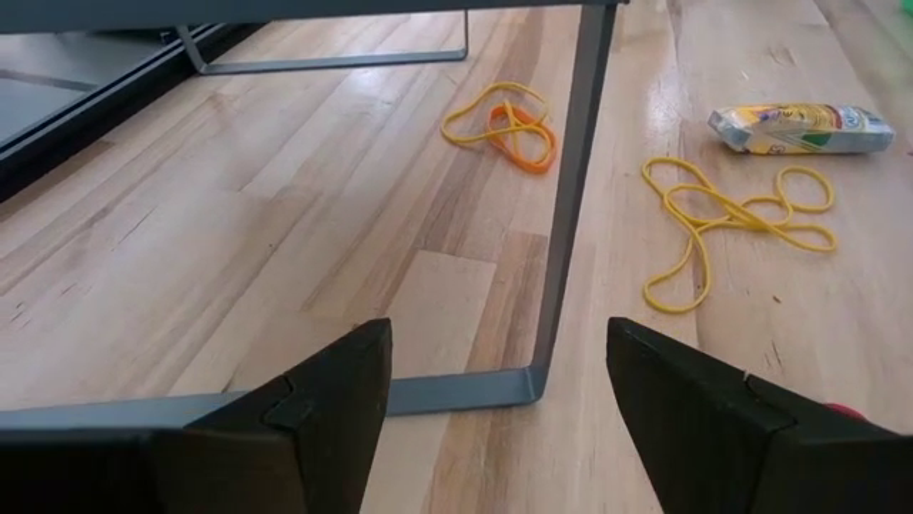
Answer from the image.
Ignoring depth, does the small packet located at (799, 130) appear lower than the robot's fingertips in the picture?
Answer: no
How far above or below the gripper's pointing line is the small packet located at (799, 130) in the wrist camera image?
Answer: 35mm up
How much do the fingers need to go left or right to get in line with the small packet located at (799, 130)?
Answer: 193mm to the right
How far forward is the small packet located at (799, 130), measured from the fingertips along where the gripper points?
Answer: 188mm
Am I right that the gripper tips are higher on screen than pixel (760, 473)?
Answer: yes
